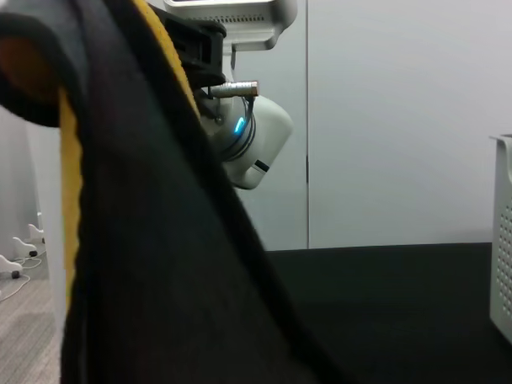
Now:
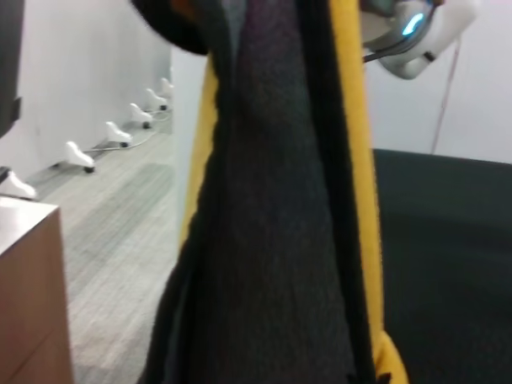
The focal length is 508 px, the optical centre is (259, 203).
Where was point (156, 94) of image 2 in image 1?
[24, 241]
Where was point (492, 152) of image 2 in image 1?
[356, 235]
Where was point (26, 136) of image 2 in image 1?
out of view
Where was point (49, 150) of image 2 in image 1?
out of view
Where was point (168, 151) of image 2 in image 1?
[44, 297]
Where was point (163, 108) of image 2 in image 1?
[34, 254]
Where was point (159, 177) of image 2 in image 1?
[37, 327]
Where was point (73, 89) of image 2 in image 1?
out of view
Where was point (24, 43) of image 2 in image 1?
out of view
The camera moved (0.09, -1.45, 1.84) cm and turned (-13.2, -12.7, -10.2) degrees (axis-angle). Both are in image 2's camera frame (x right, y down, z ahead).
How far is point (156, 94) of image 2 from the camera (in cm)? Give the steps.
Match in image 1: (24, 241)
Lens distortion: small
Corrected for the turn = (24, 241) rotated by (13.2, 12.7, 10.2) degrees = (154, 94)
Disparity in x = 154 − 156 = -2 px, too small to triangulate
Depth by eye ≈ 359.8 cm
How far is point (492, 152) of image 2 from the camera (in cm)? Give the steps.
Match in image 1: (356, 235)
Lens distortion: small
Corrected for the turn = (356, 235) rotated by (13.2, 12.7, 10.2) degrees = (484, 144)
Disparity in x = 484 − 492 = -8 px, too small to triangulate
Depth by eye ≈ 74.7 cm
